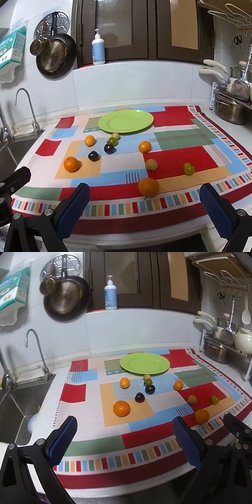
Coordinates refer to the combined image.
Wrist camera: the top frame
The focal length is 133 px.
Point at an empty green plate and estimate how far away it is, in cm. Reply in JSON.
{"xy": [126, 121], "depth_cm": 54.0}
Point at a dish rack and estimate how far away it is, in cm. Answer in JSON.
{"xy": [249, 106], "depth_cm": 39.6}
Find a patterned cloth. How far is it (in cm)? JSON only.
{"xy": [178, 155], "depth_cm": 35.6}
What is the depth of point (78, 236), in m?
0.167
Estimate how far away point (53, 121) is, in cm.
58.1
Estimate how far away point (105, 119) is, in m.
0.535
